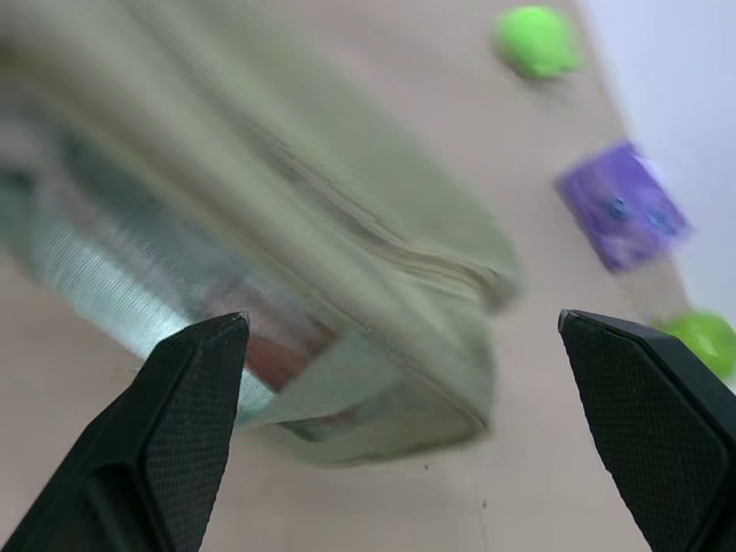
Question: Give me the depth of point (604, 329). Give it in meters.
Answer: 0.086 meters

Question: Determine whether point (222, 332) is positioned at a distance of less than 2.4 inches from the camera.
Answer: No

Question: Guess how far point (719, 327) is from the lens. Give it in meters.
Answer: 0.434 meters

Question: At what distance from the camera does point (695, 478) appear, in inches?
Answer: 2.4 inches

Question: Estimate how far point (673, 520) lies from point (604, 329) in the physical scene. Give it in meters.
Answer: 0.032 meters

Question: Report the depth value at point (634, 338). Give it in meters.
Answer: 0.078 meters

